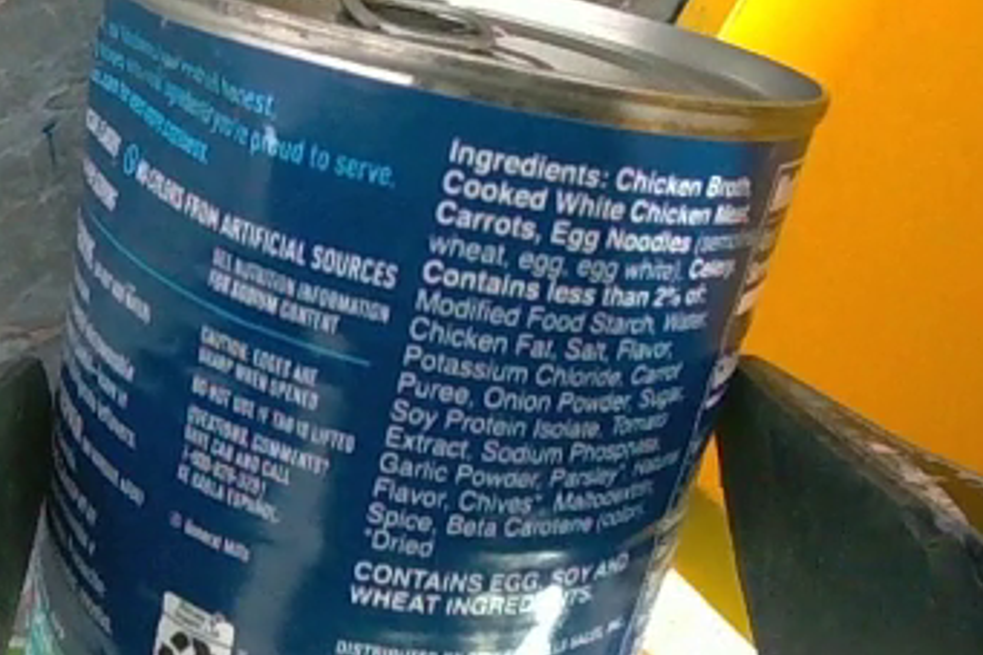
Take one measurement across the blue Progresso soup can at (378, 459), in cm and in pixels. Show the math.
Actual span ≈ 6.9 cm
Opposite edges: (58, 395), (680, 520)
Span in the image = √((680 − 58)² + (520 − 395)²) = 634 px
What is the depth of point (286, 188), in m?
0.099
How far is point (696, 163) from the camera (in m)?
0.102
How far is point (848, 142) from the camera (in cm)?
22.6
